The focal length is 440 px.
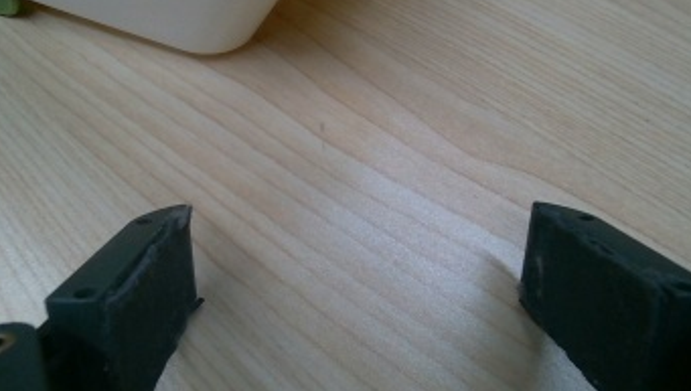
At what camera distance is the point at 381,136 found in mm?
129

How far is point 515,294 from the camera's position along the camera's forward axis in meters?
0.108

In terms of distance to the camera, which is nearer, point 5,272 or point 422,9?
point 5,272

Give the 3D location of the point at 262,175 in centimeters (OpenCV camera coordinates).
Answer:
(-2.3, -0.6, 12.0)

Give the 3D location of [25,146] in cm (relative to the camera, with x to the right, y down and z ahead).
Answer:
(-9.2, -1.4, 12.1)

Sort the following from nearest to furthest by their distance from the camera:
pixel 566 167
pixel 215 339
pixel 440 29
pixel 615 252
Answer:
pixel 615 252, pixel 215 339, pixel 566 167, pixel 440 29

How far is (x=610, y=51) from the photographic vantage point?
15.1cm

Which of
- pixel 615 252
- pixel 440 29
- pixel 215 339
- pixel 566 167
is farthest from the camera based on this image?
pixel 440 29

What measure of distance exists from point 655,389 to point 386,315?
53mm

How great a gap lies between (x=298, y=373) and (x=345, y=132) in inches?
2.63

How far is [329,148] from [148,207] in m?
0.052

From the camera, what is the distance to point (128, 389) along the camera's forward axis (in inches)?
2.43

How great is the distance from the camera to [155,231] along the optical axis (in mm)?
75

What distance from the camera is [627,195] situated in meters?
0.124

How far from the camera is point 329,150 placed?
0.125 meters

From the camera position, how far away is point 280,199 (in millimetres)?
117

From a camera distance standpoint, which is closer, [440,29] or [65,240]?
[65,240]

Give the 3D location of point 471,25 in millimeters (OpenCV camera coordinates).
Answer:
(43, -59, 154)

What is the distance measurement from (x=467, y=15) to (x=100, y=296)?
0.146m

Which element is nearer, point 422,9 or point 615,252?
point 615,252

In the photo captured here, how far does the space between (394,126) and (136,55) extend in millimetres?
87

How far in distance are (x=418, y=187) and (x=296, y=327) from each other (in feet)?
0.161

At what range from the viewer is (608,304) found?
0.229 ft
